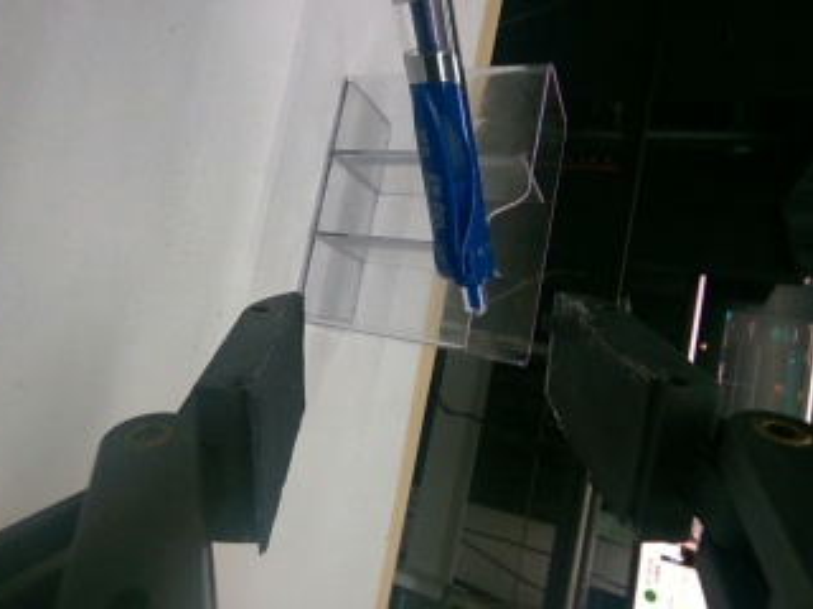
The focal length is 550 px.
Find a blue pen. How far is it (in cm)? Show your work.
Pixel: (443, 135)
Edge pixels: (419, 160), (477, 151)
Apparent size = √((477 - 419)² + (160 - 151)²) = 59 px
True size ≈ 1.2 cm
Depth = focal length × true size / apparent size = 550 × 1.2 / 59 = 11.2 cm
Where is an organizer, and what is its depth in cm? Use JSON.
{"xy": [377, 293], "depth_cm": 24.6}
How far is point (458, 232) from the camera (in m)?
0.122
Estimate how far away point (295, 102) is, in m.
0.241
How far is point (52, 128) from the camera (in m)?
0.147
